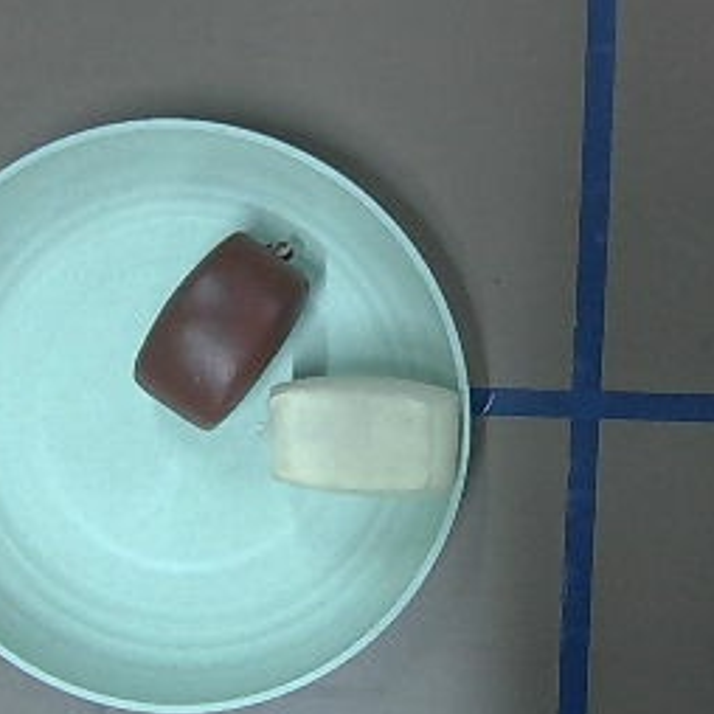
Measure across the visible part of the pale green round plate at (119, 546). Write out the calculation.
Real span ≈ 19.7 cm
Edge pixels: (172, 122), (172, 709)
Span in the image = 709 − 122 = 587 px
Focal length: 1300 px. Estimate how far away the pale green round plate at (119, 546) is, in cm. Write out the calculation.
Distance from the camera = focal length × real span / span in the image = 1300 × 19.7 / 587 = 43.6 cm
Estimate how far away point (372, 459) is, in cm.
40.9
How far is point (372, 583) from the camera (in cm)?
44.5
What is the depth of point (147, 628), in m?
0.455
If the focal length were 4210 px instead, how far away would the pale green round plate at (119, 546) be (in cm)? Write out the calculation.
Distance from the camera = focal length × real span / span in the image = 4210 × 19.7 / 587 = 141.3 cm
